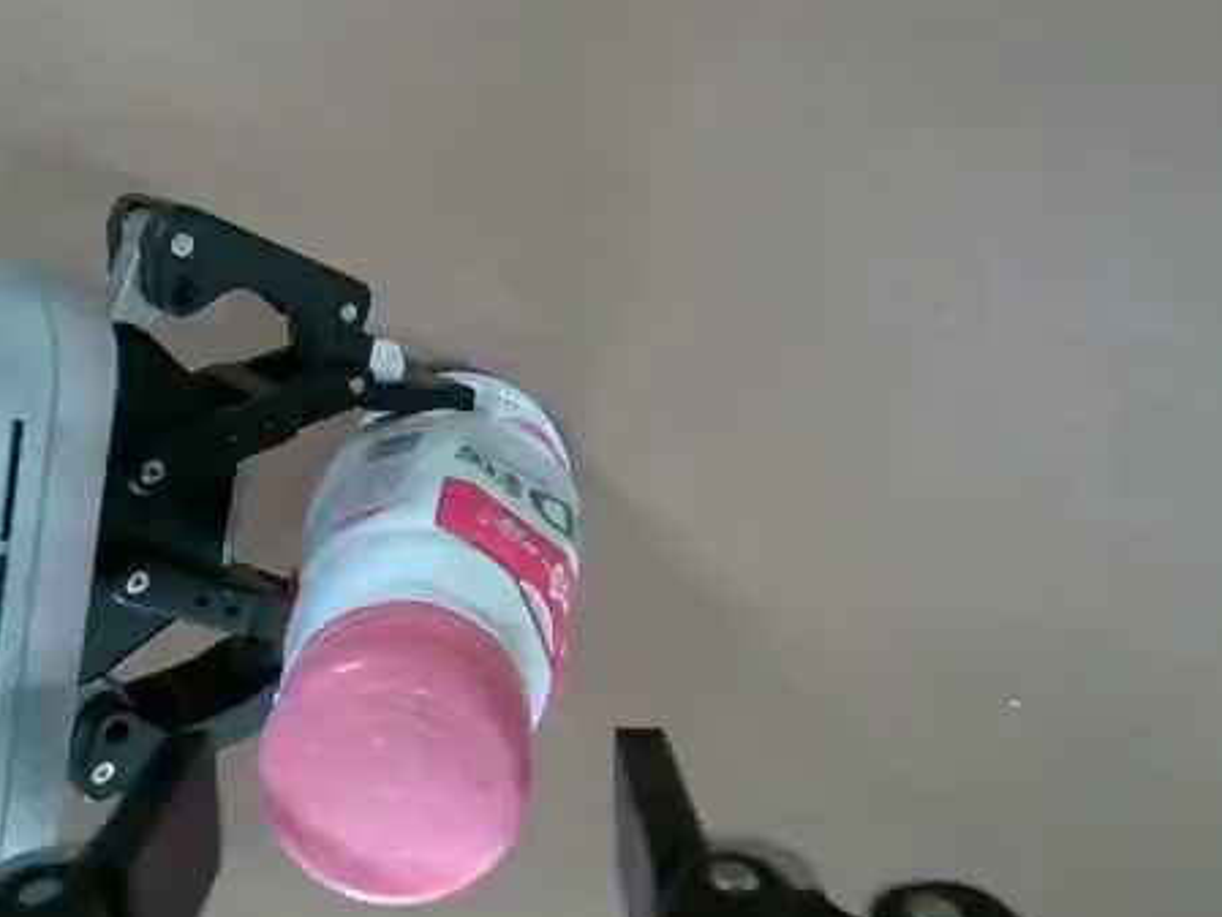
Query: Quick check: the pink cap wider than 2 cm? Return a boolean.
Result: true
